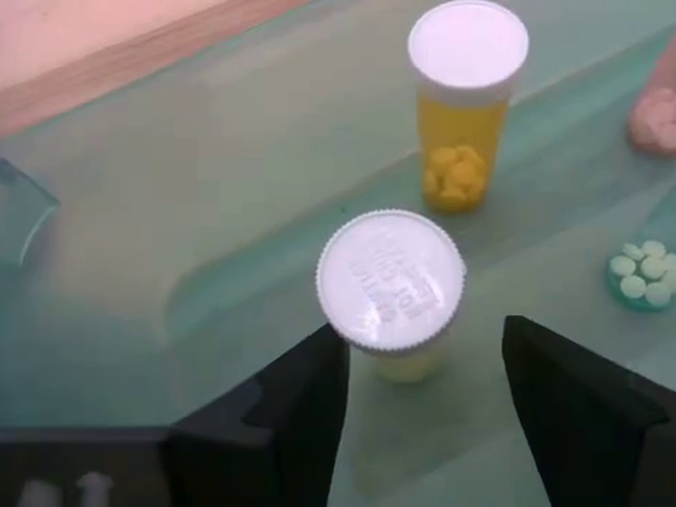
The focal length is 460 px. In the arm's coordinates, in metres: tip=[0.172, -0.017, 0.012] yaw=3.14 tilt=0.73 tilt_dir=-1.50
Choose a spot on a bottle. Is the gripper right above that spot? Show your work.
Bottle: pixel (389, 288)
Where the gripper would land: (423, 337)
Gap right in the image: about -0.007 m
Gap up in the image: about 0.004 m
Image right, in the arm's axes = (cos(yaw), sin(yaw)) = (cos(3.14), sin(3.14)) = (-1.000, 0.002)
Image up, in the arm's axes = (-sin(yaw), cos(yaw)) = (-0.002, -1.000)
Move = gap right * image right + gap up * image up = -0.007 * (-1.000, 0.002) + 0.004 * (-0.002, -1.000) = (0.007, -0.004) m
Goal = tip + move = (0.172, -0.017) + (0.007, -0.004) = (0.179, -0.021) m
Length of the move = sqrt(0.007^2 + (-0.004)^2) = 0.008 m
Lined up (within 0.02 m)? 0.008 < 0.02, so yes
